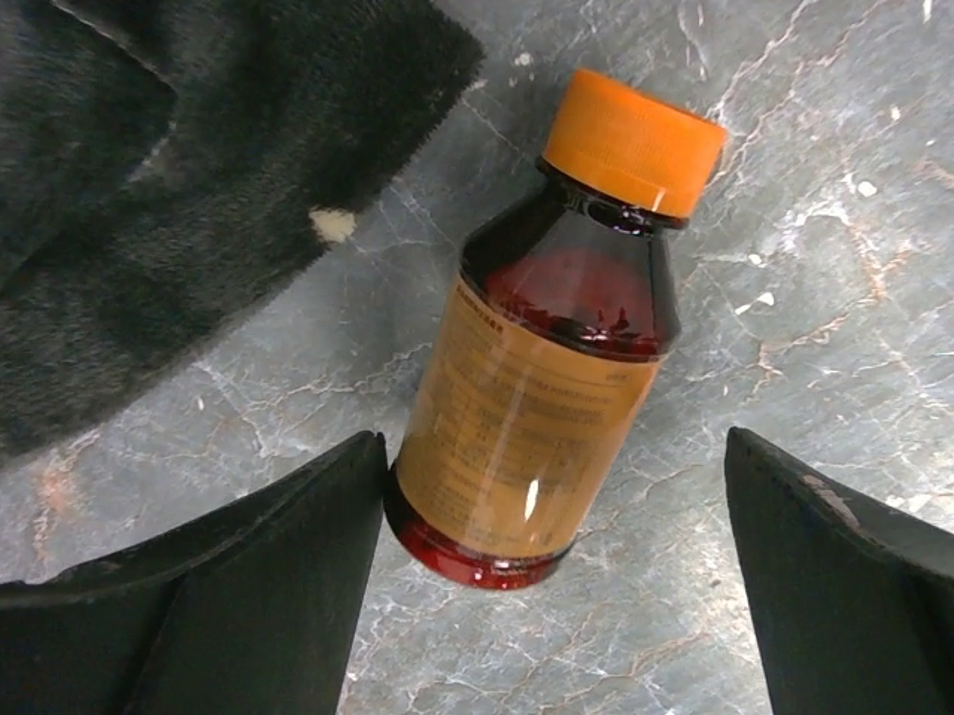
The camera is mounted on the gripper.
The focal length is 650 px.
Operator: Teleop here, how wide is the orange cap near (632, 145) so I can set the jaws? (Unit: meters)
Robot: ~0.016 meters
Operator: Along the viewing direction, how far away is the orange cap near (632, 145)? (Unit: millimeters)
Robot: ~101 millimeters
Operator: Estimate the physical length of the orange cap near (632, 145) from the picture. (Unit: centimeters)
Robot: ~2.7 centimeters
